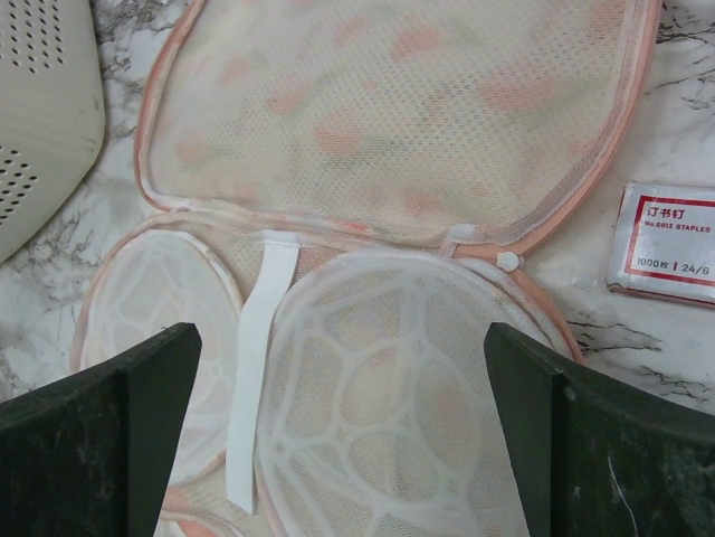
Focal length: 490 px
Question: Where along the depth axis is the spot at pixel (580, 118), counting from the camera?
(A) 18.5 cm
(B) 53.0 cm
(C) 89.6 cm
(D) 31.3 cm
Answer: A

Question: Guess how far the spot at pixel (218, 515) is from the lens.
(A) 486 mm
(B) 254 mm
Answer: B

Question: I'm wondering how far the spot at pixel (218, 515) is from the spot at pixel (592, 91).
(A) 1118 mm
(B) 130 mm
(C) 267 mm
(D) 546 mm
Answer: C

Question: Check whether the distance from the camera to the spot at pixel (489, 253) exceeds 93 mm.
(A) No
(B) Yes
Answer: B

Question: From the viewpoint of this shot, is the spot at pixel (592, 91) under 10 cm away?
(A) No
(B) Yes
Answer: A

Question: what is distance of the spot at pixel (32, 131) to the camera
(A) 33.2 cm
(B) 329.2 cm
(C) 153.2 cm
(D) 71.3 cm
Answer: A

